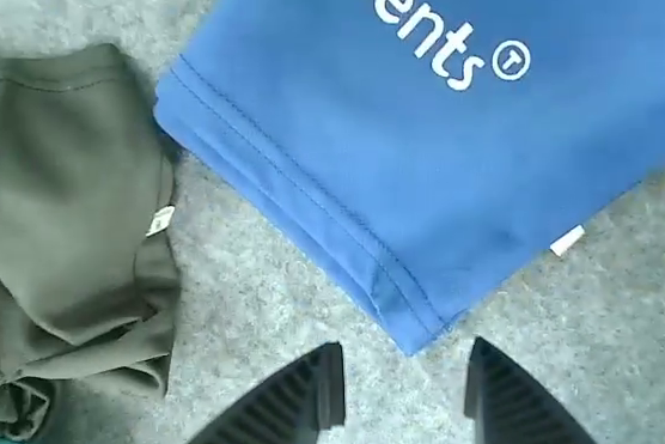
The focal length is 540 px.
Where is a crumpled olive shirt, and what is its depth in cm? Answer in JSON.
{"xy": [79, 210], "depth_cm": 18.3}
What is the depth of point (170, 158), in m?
0.21
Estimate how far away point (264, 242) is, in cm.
22.3
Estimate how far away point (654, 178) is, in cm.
20.0
